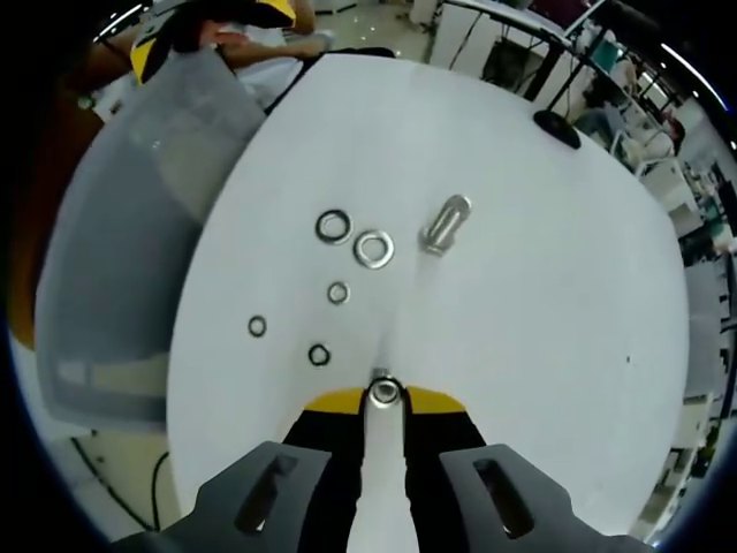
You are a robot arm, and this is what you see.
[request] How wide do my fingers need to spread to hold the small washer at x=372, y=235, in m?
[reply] Probably around 0.035 meters.
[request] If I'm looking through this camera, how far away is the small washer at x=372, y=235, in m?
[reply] 0.217 meters, roughly.
